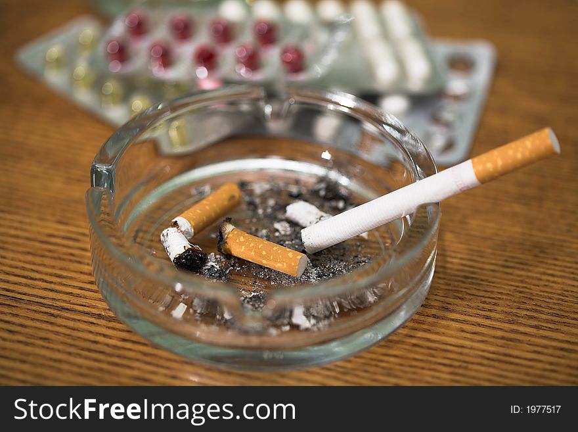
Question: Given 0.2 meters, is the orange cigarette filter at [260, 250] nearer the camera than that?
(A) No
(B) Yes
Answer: (A) No

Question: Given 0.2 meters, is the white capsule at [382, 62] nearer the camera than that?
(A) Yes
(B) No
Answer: (B) No

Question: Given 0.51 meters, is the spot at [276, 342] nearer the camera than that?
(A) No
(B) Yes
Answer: (B) Yes

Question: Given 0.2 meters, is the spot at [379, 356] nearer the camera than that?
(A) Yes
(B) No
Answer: (B) No

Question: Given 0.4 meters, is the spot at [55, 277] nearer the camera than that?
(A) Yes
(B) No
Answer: (A) Yes

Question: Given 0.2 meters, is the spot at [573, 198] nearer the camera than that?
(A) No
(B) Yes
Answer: (A) No

